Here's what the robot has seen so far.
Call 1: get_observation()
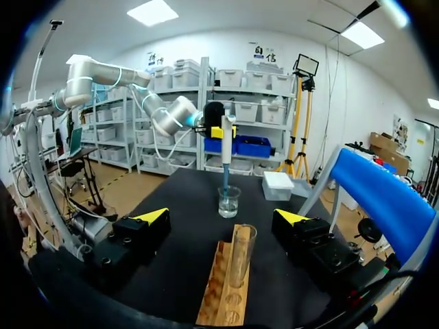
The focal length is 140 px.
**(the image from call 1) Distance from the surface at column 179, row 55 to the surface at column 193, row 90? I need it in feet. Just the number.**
3.6

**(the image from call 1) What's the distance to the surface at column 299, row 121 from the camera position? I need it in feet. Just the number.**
6.7

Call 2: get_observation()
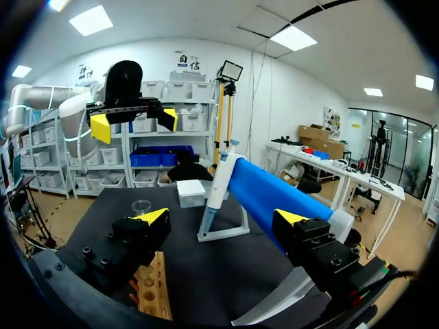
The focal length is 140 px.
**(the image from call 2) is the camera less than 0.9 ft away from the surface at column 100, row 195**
Nope.

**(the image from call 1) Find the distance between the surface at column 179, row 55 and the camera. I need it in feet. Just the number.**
6.6

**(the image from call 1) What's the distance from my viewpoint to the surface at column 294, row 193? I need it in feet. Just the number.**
1.6

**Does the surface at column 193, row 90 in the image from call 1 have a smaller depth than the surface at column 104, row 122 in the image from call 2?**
Nope.

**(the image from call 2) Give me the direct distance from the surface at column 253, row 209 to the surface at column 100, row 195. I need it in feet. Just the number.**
2.4

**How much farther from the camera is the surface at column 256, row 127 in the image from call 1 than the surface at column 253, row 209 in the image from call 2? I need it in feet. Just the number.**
6.7

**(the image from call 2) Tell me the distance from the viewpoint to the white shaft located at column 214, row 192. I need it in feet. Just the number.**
0.9

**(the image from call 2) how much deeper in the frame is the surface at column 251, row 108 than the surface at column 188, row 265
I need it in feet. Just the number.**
7.3

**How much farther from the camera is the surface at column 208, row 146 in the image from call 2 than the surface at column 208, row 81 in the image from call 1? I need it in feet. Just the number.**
1.6

